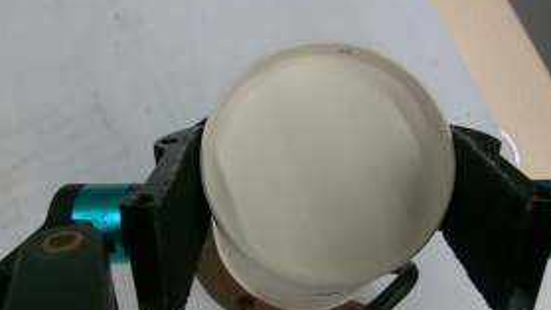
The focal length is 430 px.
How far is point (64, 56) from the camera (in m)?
0.283
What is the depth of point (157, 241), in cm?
7.7
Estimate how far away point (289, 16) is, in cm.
30.2
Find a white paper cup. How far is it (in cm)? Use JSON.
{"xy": [326, 153], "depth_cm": 10.0}
